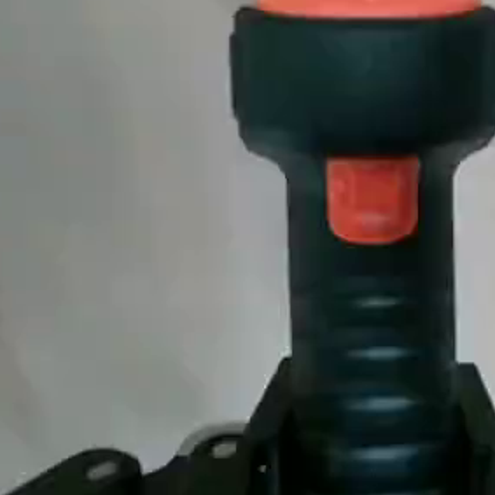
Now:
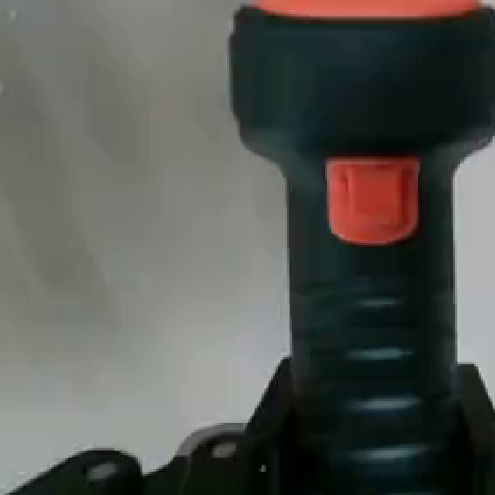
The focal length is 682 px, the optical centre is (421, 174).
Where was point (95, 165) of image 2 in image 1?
[31, 287]
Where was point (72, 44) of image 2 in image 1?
[15, 181]
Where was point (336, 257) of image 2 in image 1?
moved
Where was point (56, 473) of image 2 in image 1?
on the gripper
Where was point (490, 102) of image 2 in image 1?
on the gripper
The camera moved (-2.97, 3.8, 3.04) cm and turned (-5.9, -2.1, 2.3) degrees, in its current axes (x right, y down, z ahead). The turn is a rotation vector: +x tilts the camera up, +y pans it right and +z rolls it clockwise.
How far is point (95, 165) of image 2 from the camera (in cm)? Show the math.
Match in image 1: (31, 287)
Lens distortion: small
With the camera's turn undone = (31, 287) rotated by (5.9, 2.1, -2.3) degrees = (71, 229)
Shift in y = 229 - 165 = 64 px
Pixels from centre = 229 - 174 = 55 px
Depth = (focal length · move down - pixels from centre · move ahead) / shift = (682 · 3.8 - 55 · 3.04) / 64 = (2591.6 - 167.2) / 64 = 2424.4 / 64 = 37.9 cm
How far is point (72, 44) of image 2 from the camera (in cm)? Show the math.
Match in image 1: (15, 181)
Lens distortion: small
With the camera's turn undone = (15, 181) rotated by (5.9, 2.1, -2.3) degrees = (46, 127)
Shift in y = 127 - 44 = 83 px
Pixels from centre = 127 - 174 = -47 px
Depth = (focal length · move down - pixels from centre · move ahead) / shift = (682 · 3.8 - (-47) · 3.04) / 83 = (2591.6 - (-142.88)) / 83 = 2734.48 / 83 = 32.9 cm
